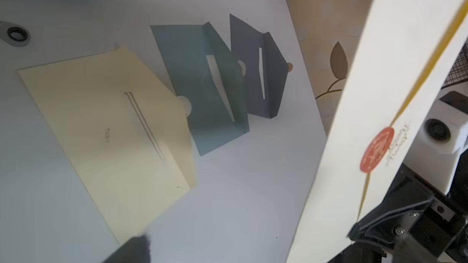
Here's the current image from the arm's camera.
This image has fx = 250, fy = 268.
How far back from the lens is the round red seal sticker at (377, 148)? A rough figure will do. Spell it out.
Answer:
fifteen centimetres
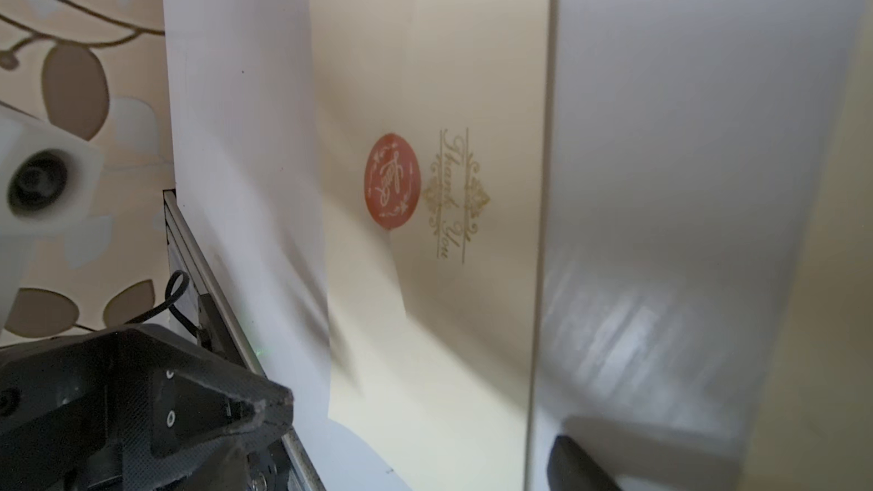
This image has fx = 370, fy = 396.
How far back from the lens is the round orange seal at (393, 171)? A rough figure will do. Spell it out.
Answer:
thirteen centimetres
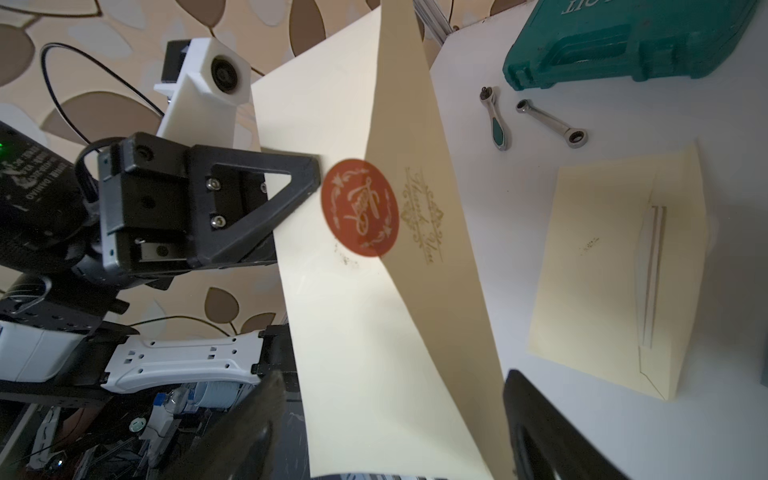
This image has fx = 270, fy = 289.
How far back from the lens is the cream envelope at (585, 334)? A rough figure will do. Spell it out.
Answer:
twenty-six centimetres
